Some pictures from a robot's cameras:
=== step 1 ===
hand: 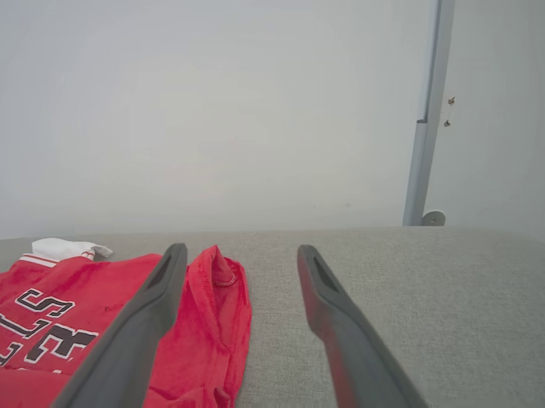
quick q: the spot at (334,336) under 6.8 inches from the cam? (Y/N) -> Y
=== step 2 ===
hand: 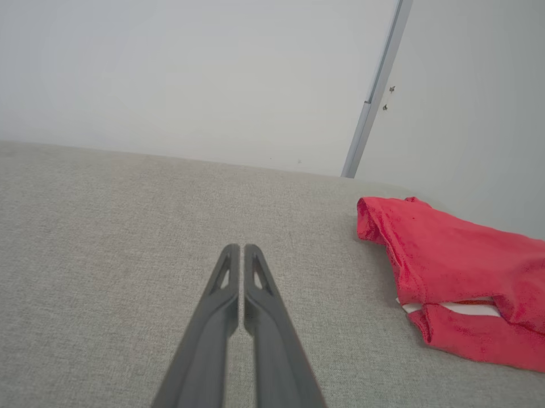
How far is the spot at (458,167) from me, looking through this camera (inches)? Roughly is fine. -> 29
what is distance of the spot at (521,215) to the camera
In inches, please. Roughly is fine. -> 32
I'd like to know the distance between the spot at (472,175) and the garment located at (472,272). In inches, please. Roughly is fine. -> 25
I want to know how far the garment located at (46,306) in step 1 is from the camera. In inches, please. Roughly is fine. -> 11
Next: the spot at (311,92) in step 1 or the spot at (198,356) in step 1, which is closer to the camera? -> spot at (198,356) in step 1
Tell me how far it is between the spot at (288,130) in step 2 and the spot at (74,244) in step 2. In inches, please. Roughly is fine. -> 19
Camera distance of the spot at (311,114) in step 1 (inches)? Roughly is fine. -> 20
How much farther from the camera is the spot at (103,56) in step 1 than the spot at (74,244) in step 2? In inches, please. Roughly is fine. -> 9
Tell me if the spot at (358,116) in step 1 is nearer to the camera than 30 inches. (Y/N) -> Y
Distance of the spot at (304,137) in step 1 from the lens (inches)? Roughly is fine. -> 20
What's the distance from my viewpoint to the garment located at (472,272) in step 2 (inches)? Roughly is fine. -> 9
